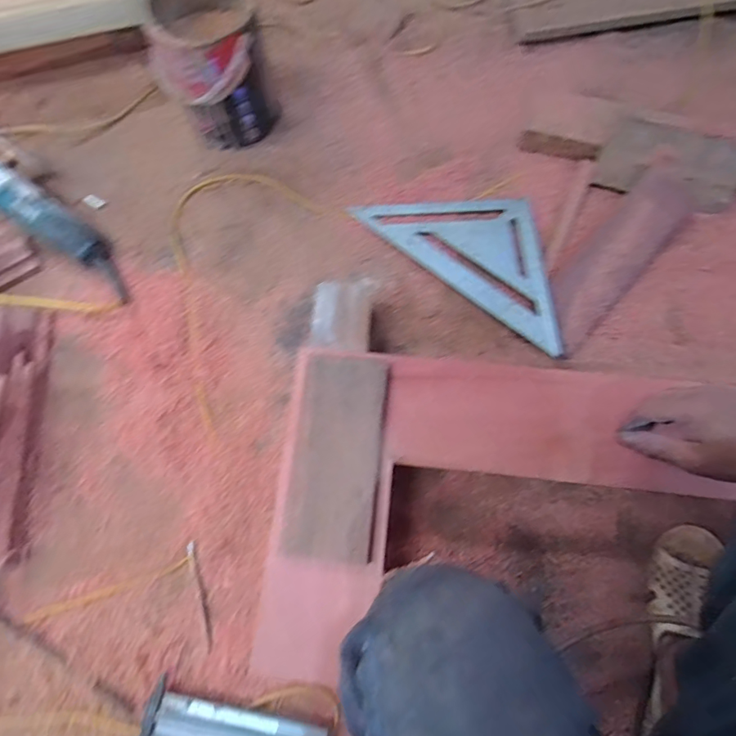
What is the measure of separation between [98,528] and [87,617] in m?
0.108

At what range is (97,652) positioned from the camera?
0.588 meters

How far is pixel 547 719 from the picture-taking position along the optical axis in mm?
258

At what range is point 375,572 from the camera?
51.3cm

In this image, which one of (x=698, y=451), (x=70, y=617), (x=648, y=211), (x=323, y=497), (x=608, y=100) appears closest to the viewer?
(x=698, y=451)

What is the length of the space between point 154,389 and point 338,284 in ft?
1.044

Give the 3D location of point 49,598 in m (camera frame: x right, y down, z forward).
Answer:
(-0.420, 0.303, 0.606)

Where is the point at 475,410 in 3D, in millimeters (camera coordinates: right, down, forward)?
(133, 52, 574)

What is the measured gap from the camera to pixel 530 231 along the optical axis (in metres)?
0.716

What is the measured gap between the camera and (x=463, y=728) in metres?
0.247

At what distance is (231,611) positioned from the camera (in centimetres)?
60.6

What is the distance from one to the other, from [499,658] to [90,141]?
3.292 feet

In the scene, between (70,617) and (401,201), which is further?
(401,201)

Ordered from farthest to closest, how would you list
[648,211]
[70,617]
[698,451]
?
[648,211] > [70,617] > [698,451]

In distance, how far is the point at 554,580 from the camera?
24.22 inches

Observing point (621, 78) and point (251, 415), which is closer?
point (251, 415)

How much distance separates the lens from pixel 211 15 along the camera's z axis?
0.751m

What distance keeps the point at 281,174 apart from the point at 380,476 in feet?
1.844

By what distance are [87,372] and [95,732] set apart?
1.531ft

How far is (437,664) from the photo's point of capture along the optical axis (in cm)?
25.7

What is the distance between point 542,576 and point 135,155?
37.88 inches

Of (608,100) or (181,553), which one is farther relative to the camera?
(608,100)

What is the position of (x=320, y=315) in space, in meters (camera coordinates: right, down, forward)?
(-0.066, -0.074, 0.640)
